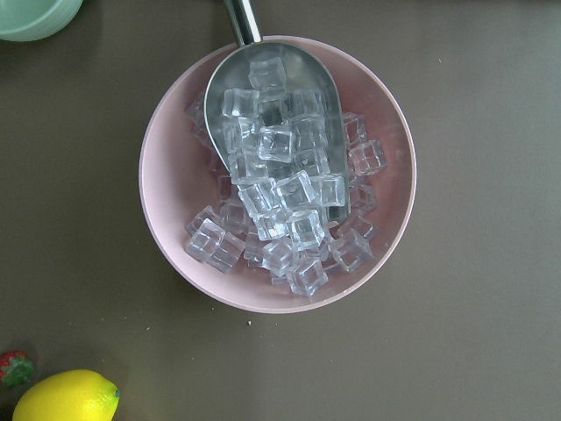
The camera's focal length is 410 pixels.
Question: closer to camera: pixel (389, 275) or pixel (389, 150)?
Answer: pixel (389, 150)

Question: So how far away from us is pixel (477, 27) in this picture? Report lengths in cm.
Answer: 38.1

Question: Camera-to-pixel (515, 77) range? Report lengths in cm.
Answer: 37.8

Question: Tell me how far into the scene pixel (436, 58) sits, measured from the camera. Report lengths in cm.
Answer: 38.2

Question: Depth estimate for pixel (79, 94), please. Report lengths in cm.
Answer: 39.9

Question: Compute the depth of pixel (88, 160) in camera coordinates. Report lengths in cm.
Answer: 39.6

